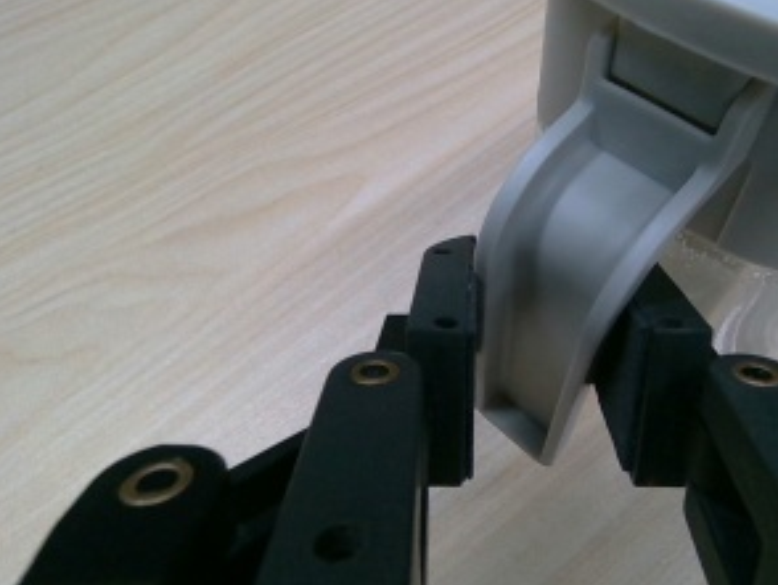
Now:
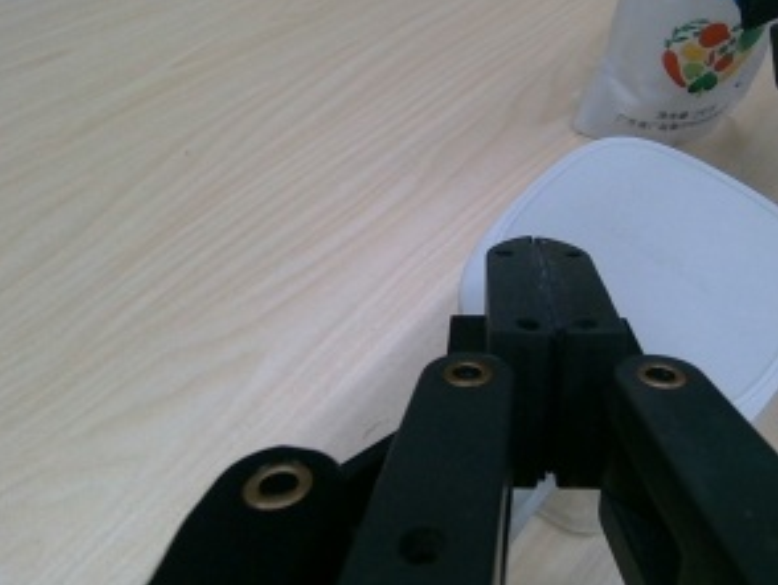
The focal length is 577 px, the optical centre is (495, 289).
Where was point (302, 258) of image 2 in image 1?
[423, 80]
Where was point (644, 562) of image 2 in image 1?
on the gripper
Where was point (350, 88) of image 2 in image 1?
out of view
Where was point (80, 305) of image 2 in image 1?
[173, 111]
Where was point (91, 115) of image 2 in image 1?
out of view
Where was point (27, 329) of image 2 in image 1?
[116, 131]
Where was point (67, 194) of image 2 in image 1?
[175, 2]
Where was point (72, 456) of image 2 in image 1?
[143, 265]
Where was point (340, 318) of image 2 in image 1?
[462, 149]
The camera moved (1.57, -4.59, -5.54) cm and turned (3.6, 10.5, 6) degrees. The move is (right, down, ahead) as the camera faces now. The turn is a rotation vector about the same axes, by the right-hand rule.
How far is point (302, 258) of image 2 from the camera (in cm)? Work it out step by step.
Match in image 1: (423, 80)
Lens distortion: small
Without the rotation = (423, 80) rotated by (-3.6, -10.5, -6) degrees = (294, 126)
Shift in y = 126 - 258 = -132 px
Pixels from centre = 126 - 289 = -163 px
Depth = (focal length · move down - pixels from centre · move ahead) / shift = (577 · (-4.59) - (-163) · (-5.54)) / (-132) = (-2648.43 - 903.02) / (-132) = -3551.45 / (-132) = 26.9 cm
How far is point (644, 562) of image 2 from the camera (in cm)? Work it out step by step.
Match in image 1: it moves with the camera, so can't triangulate
Estimated depth ≈ 6.9 cm
